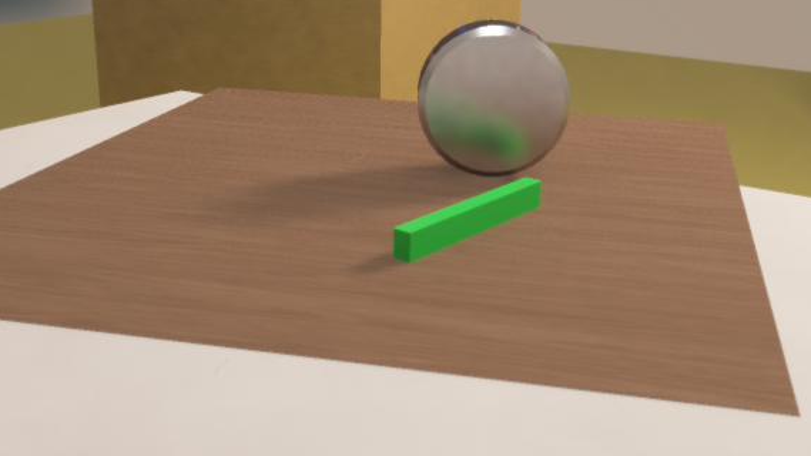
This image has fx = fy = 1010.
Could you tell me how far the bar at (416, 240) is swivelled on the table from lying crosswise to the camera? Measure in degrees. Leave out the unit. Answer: 51
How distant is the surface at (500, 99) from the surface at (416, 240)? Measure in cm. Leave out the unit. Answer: 14.3
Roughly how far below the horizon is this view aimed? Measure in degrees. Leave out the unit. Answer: 19
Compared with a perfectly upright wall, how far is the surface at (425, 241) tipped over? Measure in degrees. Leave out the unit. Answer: 0
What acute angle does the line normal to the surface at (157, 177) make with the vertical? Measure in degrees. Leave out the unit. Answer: 0
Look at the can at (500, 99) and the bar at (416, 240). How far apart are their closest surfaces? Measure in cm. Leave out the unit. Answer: 4.4
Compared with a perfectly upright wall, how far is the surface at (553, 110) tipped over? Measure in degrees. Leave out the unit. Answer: 0
